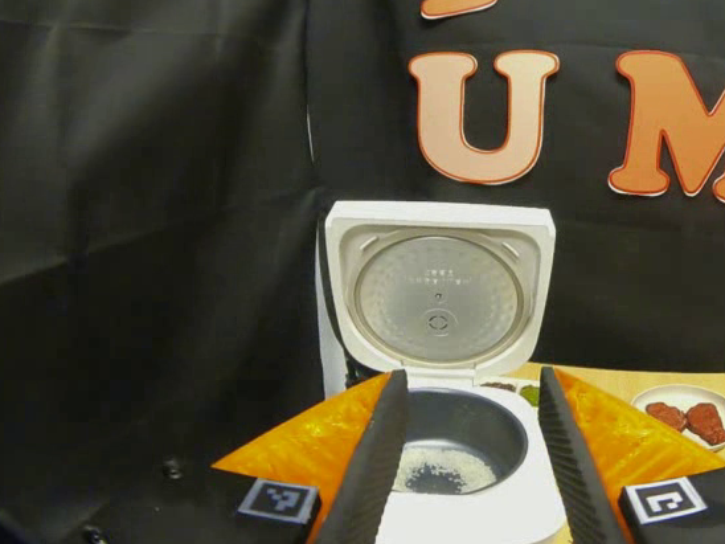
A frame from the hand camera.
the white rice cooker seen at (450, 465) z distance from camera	20 in
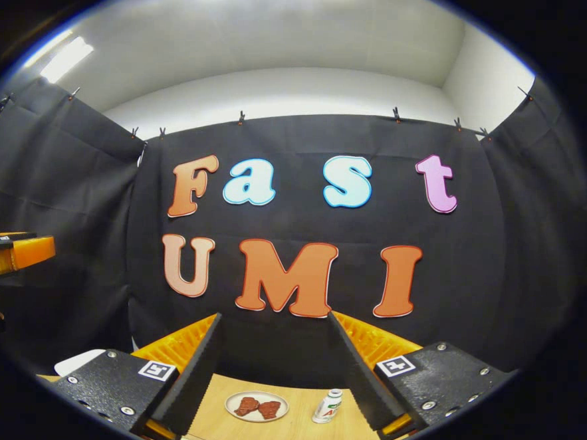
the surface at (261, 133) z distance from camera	38 in
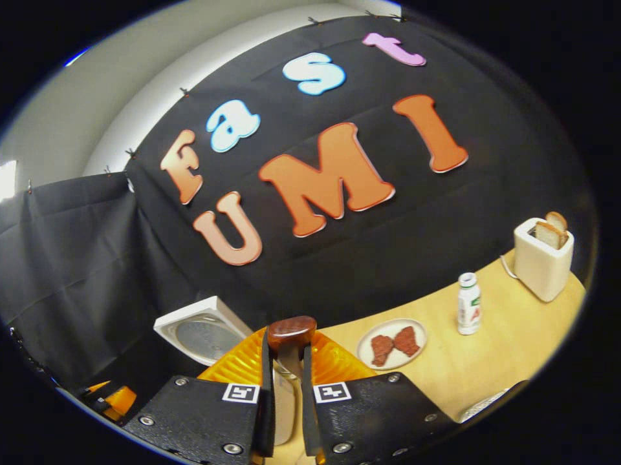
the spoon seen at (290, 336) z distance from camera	4 in
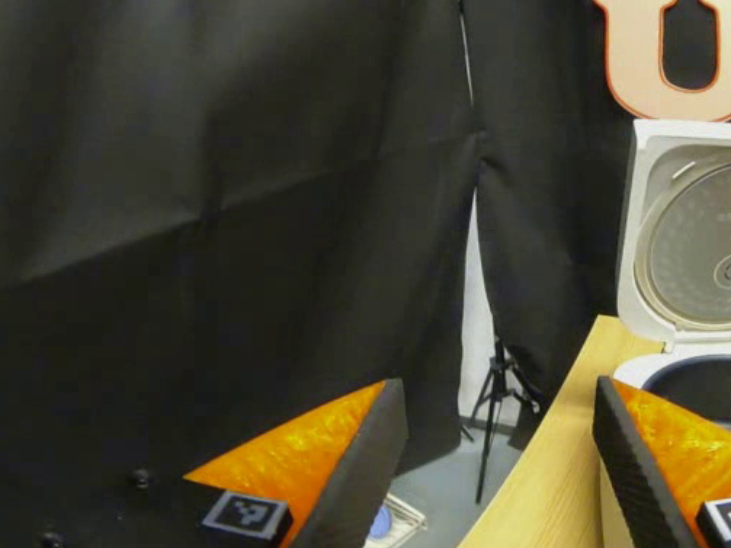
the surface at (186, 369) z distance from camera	21 in
